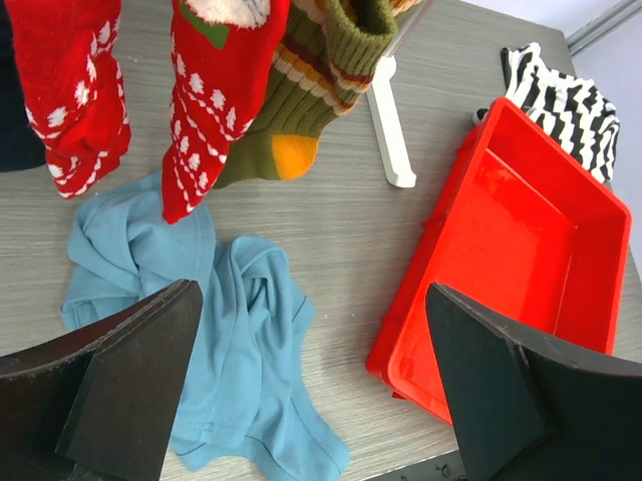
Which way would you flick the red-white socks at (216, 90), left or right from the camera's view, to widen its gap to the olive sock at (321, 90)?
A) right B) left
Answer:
B
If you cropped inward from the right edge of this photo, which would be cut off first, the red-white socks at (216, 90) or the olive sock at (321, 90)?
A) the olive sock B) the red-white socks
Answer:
A
